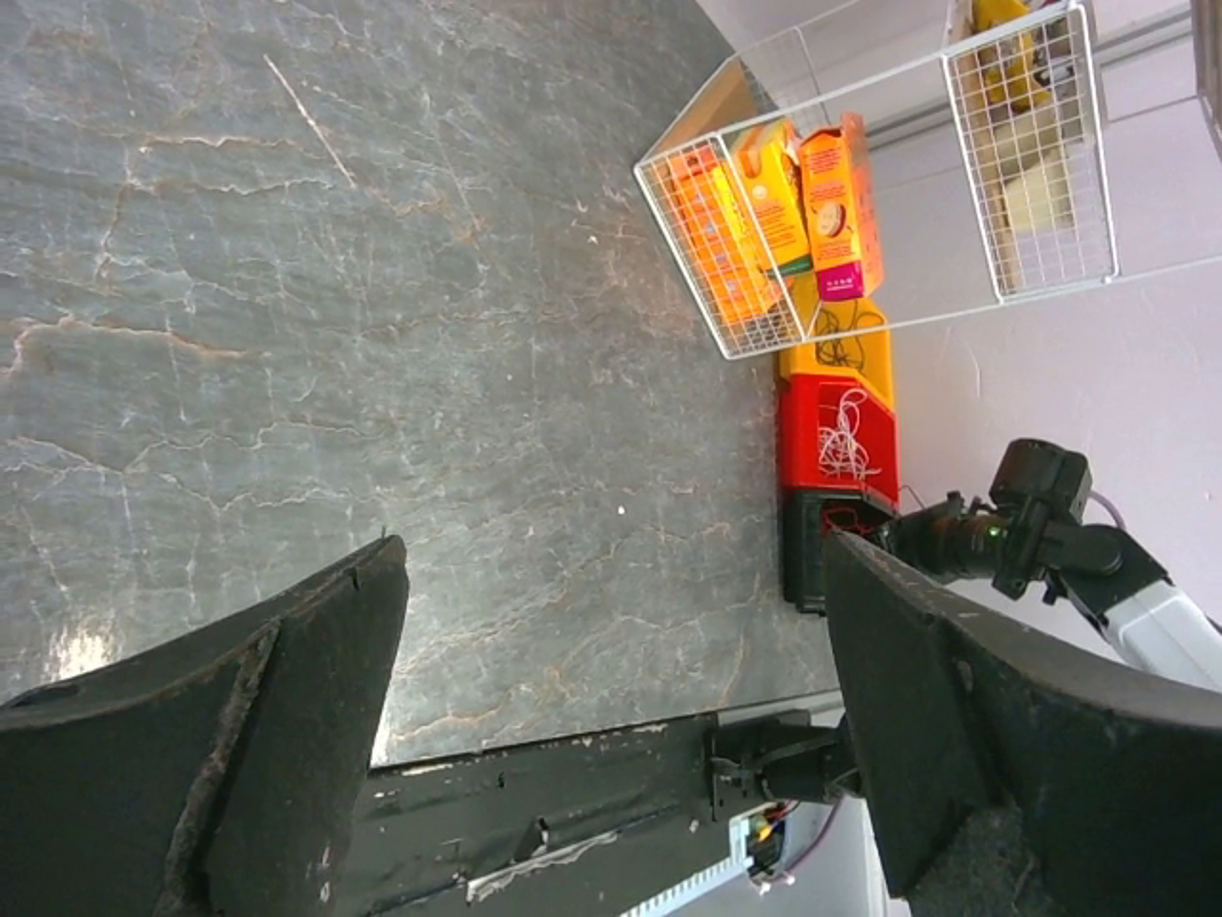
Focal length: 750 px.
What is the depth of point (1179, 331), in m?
0.791
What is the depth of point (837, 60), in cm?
85.7
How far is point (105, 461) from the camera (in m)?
0.278
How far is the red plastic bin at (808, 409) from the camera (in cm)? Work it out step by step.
Real span ~ 12.1 cm
Edges: (838, 377), (838, 490)
Span in pixels = 490 - 377 = 113 px
Distance = focal length * real span / span in pixels = 750 * 12.1 / 113 = 80.3 cm
